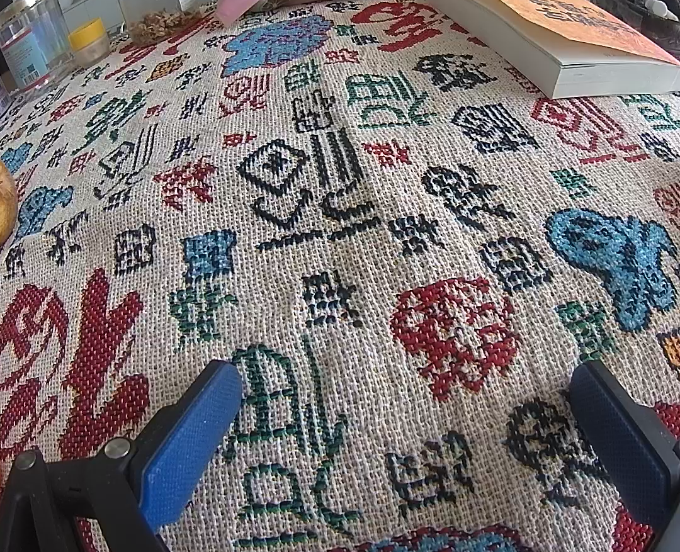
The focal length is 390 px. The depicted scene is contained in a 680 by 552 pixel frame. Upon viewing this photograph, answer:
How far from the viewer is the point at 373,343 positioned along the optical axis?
11.8 cm

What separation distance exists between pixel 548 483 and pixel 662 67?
260 mm

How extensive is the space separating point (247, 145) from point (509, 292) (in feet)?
0.421

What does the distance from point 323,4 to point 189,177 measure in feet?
0.813

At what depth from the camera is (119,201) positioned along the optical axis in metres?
0.159

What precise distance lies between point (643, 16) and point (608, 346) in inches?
22.00

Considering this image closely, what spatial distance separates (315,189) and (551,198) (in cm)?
9.7

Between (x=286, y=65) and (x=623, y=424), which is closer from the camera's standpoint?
(x=623, y=424)

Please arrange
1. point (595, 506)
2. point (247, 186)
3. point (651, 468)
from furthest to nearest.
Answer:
point (247, 186) > point (595, 506) > point (651, 468)

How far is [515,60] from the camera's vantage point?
192mm

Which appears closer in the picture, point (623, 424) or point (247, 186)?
point (623, 424)

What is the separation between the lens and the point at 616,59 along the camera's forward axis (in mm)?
155

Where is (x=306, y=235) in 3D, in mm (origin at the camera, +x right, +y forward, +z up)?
(-13, 145, 15)

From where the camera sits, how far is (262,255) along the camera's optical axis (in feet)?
0.470

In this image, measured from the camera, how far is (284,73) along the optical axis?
0.712 feet

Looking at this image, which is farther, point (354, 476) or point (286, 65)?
point (286, 65)

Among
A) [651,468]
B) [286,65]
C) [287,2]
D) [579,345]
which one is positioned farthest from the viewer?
[287,2]

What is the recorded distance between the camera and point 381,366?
113 millimetres

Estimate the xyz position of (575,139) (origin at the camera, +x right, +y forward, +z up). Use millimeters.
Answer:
(114, 156, 67)

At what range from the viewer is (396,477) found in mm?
95

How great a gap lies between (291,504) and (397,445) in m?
0.035

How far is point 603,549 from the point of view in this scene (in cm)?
6.9

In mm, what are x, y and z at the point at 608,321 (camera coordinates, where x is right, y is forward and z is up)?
(89, 107, -17)
